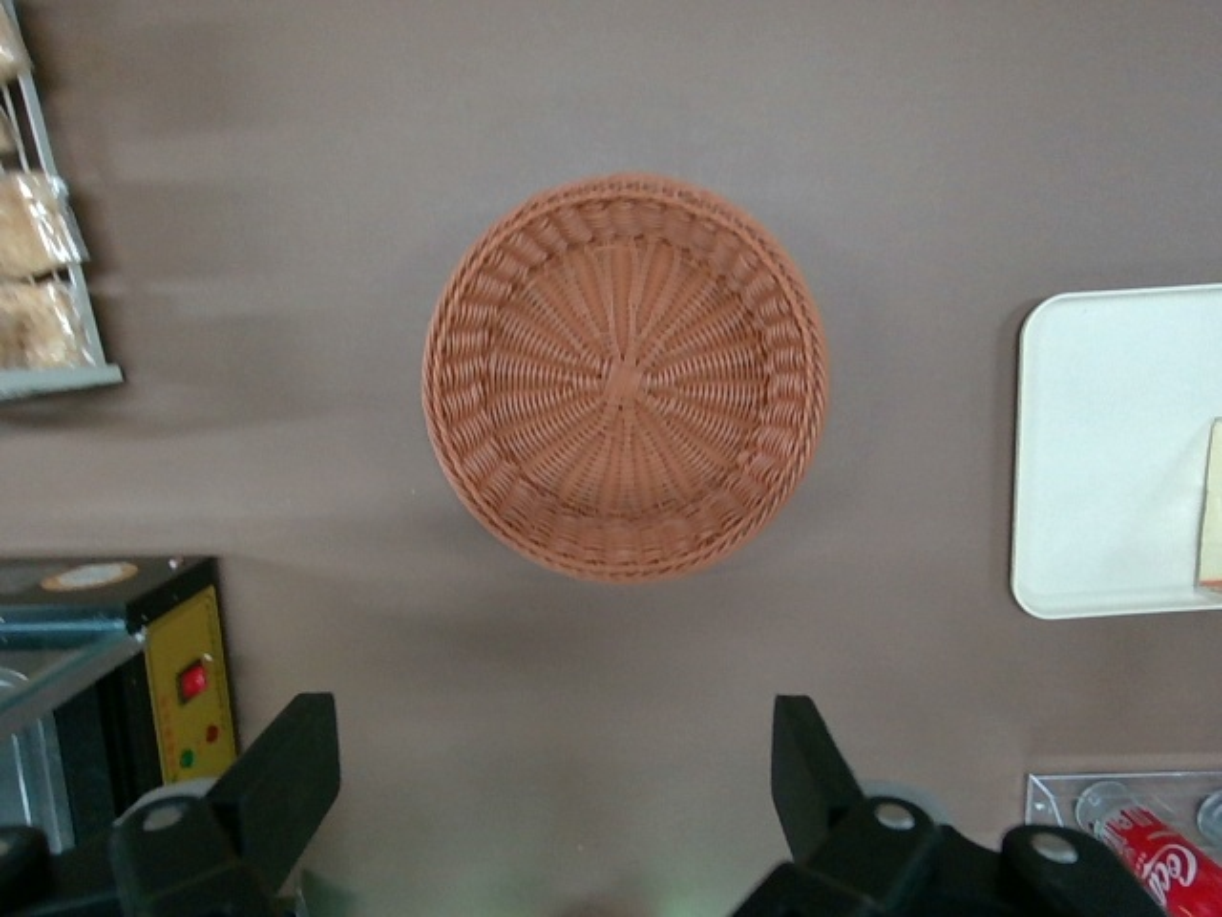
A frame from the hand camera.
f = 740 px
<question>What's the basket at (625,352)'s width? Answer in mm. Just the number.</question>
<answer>289</answer>
